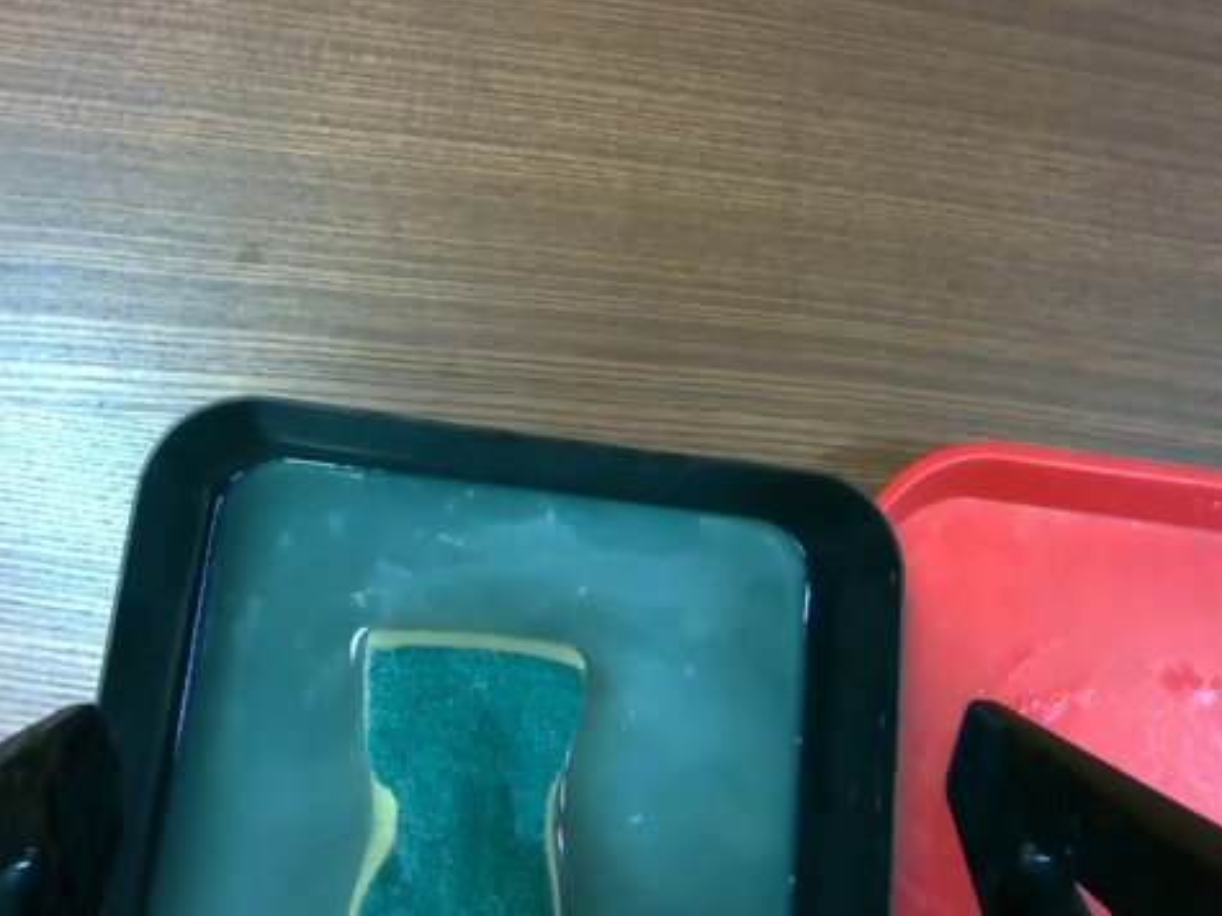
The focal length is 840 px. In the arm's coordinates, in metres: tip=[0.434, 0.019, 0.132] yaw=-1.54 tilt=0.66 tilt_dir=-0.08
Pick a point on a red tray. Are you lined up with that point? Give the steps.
Red tray: pixel (1133, 590)
Where the gripper would land if it went straight down: (492, 684)
Offset right in the image ≈ 0.198 m
Offset up in the image ≈ 0.026 m
Image right, in the arm's axes = (cos(yaw), sin(yaw)) = (cos(-1.54), sin(-1.54)) = (0.031, -1.000)
Image up, in the arm's axes = (-sin(yaw), cos(yaw)) = (1.000, 0.031)
Move = offset right × image right + offset up × image up = 0.198 × (0.031, -1.000) + 0.026 × (1.000, 0.031) = (0.032, -0.197) m
Target = tip + move = (0.434, 0.019) + (0.032, -0.197) = (0.466, -0.178) m
Distance to move = √(0.032² + (-0.197)²) = 0.200 m
Lined up (within 0.02 m)? 0.200 ≥ 0.02, so no
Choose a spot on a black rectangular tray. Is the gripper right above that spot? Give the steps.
Black rectangular tray: pixel (245, 430)
Where the gripper would land if it went straight down: (492, 684)
Offset right in the image ≈ -0.064 m
Offset up in the image ≈ 0.063 m
Image right, in the arm's axes = (cos(yaw), sin(yaw)) = (cos(-1.54), sin(-1.54)) = (0.031, -1.000)
Image up, in the arm's axes = (-sin(yaw), cos(yaw)) = (1.000, 0.031)
Move = offset right × image right + offset up × image up = -0.064 × (0.031, -1.000) + 0.063 × (1.000, 0.031) = (0.061, 0.066) m
Target = tip + move = (0.434, 0.019) + (0.061, 0.066) = (0.495, 0.085) m
Distance to move = √(0.061² + 0.066²) = 0.090 m
Lined up (within 0.02 m)? 0.090 ≥ 0.02, so no
